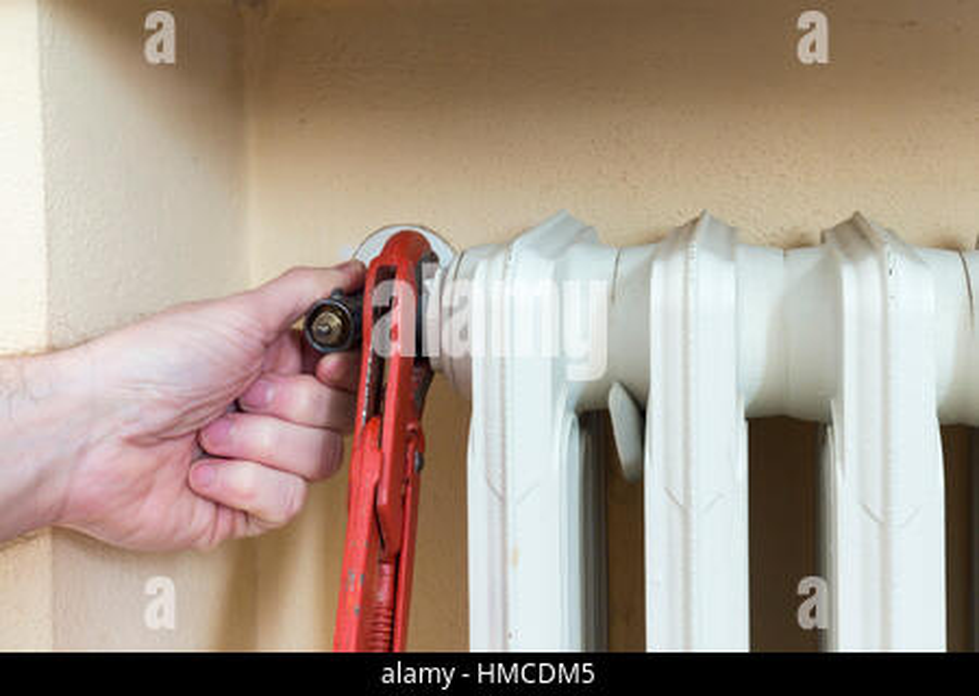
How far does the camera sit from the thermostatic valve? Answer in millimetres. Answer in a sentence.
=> It's 909 millimetres away.
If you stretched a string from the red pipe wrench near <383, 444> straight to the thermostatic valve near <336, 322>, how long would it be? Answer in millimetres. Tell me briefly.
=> 96 millimetres or so.
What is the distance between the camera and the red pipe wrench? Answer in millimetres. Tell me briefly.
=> Looks like 857 millimetres.
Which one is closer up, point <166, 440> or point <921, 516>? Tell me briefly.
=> Point <921, 516>.
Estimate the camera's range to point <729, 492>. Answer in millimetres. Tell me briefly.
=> About 814 millimetres from the camera.
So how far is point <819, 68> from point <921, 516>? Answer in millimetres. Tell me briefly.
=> ~367 millimetres
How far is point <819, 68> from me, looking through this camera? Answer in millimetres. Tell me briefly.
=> Estimated at 1021 millimetres.
